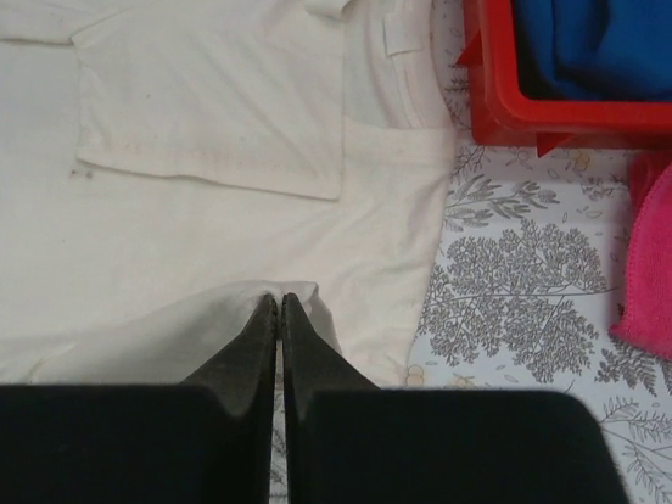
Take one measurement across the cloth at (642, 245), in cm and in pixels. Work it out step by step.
True size ≈ 13.0 cm
Opposite edges: (642, 155), (642, 347)
Apparent size = 347 − 155 = 192 px
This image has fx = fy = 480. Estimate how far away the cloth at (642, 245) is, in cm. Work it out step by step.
Distance from the camera = focal length × true size ÷ apparent size = 480 × 13.0 ÷ 192 = 32.5 cm
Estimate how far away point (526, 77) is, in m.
0.32
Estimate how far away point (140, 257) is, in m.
0.32
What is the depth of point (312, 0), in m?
0.35
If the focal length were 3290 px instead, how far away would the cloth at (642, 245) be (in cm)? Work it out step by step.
Distance from the camera = focal length × true size ÷ apparent size = 3290 × 13.0 ÷ 192 = 222.8 cm
